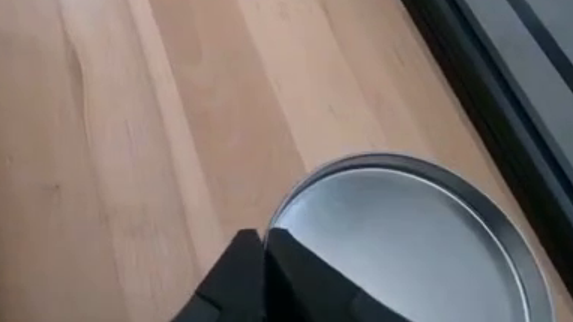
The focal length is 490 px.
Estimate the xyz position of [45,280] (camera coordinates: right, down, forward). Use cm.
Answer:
(-9.4, 4.7, 17.8)

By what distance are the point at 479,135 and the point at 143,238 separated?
0.181 m

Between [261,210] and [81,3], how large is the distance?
0.472ft

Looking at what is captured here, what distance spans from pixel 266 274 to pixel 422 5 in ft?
0.811

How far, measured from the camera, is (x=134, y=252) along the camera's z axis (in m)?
0.193

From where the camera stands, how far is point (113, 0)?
0.250 metres

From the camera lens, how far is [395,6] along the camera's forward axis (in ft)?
0.981

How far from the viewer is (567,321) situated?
0.231 m

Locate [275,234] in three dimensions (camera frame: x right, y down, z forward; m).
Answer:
(-0.003, 0.016, 0.103)

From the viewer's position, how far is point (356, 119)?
0.834 ft

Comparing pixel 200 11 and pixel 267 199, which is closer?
pixel 267 199

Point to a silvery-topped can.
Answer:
(416, 258)

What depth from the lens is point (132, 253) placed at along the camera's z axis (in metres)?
0.193

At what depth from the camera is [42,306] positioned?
0.174 m

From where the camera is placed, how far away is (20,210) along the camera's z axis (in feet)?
0.615

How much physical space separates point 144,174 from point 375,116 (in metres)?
0.121

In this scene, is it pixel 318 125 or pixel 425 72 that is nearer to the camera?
pixel 318 125

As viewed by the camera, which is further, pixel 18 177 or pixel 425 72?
pixel 425 72
